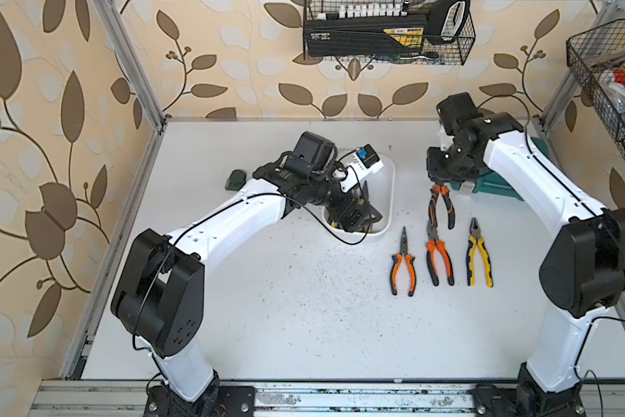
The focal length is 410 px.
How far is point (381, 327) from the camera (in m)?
0.857
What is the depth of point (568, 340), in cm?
57.0
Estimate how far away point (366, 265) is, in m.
0.943
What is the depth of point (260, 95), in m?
1.197
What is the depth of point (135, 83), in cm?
113.8
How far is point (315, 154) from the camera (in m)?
0.687
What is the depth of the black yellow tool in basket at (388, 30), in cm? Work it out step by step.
Edge pixels: (385, 3), (390, 57)
Real span ≈ 11.2 cm
Span in pixels = √((390 - 385)² + (57 - 3)²) = 54 px
Depth = focal length · real span / span in pixels = 410 · 11.2 / 54 = 85.0 cm
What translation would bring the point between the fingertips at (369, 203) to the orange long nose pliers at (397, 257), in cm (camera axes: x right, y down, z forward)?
7.5, 13.5, 9.8
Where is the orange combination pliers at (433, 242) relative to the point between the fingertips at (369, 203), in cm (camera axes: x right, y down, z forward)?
16.4, 10.5, 12.2
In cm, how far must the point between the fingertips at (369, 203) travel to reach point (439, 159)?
16.7
